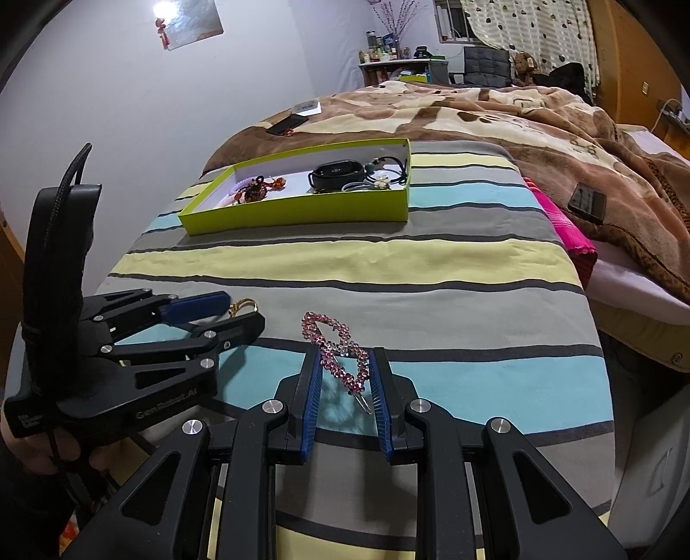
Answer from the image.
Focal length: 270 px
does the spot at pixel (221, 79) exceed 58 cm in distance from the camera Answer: yes
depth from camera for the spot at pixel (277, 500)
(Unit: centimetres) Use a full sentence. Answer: From the viewpoint of this photo, the spot at pixel (277, 500) is 9.9 cm away.
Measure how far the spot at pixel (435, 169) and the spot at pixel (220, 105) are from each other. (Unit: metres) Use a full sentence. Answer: The straight-line distance between the spot at pixel (435, 169) and the spot at pixel (220, 105) is 1.638 m.
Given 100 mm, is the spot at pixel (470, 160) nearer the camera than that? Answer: no
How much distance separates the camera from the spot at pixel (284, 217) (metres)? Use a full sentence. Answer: The camera sees the spot at pixel (284, 217) at a depth of 0.254 m.
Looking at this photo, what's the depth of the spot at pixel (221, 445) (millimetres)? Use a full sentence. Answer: The z-distance from the camera to the spot at pixel (221, 445) is 61 mm.
